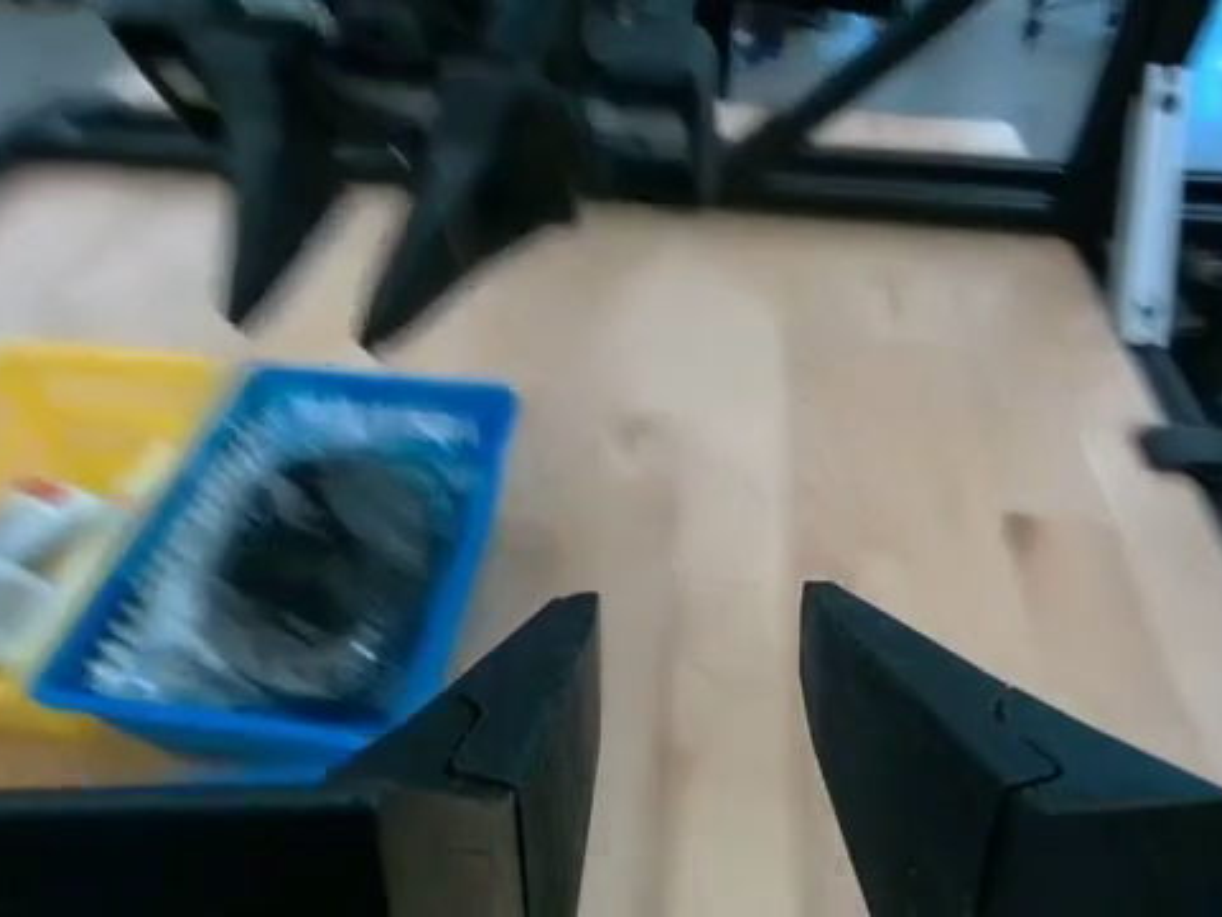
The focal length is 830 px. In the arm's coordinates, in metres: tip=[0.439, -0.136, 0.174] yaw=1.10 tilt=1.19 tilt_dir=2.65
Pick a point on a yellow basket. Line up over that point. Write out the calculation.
Yellow basket: pixel (59, 411)
Going straight down, the gripper lands: below the image
Offset right in the image ≈ -0.246 m
Offset up in the image ≈ 0.210 m
Image right, in the arm's axes = (cos(yaw), sin(yaw)) = (cos(1.10), sin(1.10)) = (0.454, 0.891)
Image up, in the arm's axes = (-sin(yaw), cos(yaw)) = (-0.891, 0.454)
Move = offset right × image right + offset up × image up = -0.246 × (0.454, 0.891) + 0.210 × (-0.891, 0.454) = (-0.299, -0.124) m
New position = tip + move = (0.439, -0.136) + (-0.299, -0.124) = (0.140, -0.260) m
Length of the move = √((-0.299)² + (-0.124)²) = 0.324 m
Lined up before moving (within 0.02 m)? 0.324 ≥ 0.02, so no
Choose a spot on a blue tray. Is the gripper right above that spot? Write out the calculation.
Blue tray: pixel (194, 729)
Going straight down, the gripper lands: below the image
Offset right in the image ≈ -0.121 m
Offset up in the image ≈ 0.050 m
Image right, in the arm's axes = (cos(yaw), sin(yaw)) = (cos(1.10), sin(1.10)) = (0.454, 0.891)
Image up, in the arm's axes = (-sin(yaw), cos(yaw)) = (-0.891, 0.454)
Move = offset right × image right + offset up × image up = -0.121 × (0.454, 0.891) + 0.050 × (-0.891, 0.454) = (-0.099, -0.085) m
New position = tip + move = (0.439, -0.136) + (-0.099, -0.085) = (0.340, -0.221) m
Length of the move = √((-0.099)² + (-0.085)²) = 0.130 m
Lined up (within 0.02 m)? 0.130 ≥ 0.02, so no
